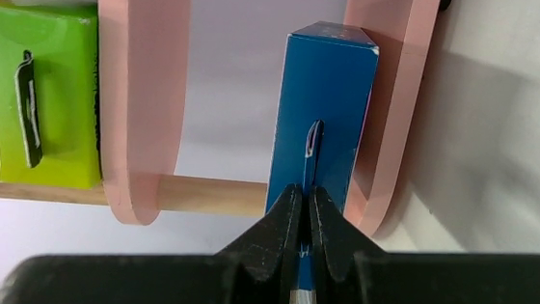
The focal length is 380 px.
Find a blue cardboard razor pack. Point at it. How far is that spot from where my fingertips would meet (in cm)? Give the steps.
Where the fingertips would meet: at (299, 187), depth ≈ 14.9 cm
Blue cardboard razor pack: at (331, 58), depth ≈ 14.3 cm
Forward = object depth - fingertip depth = 14.3 - 14.9 = -0.6 cm
Right of the fingertips ≈ 1.2 cm
Down from the fingertips ≈ -4.9 cm
Distance = √(forward² + right² + down²) = √((-0.6)² + 1.2² + (-4.9)²) = 5.1 cm
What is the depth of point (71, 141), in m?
0.204
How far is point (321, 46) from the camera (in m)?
0.141
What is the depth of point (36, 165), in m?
0.200
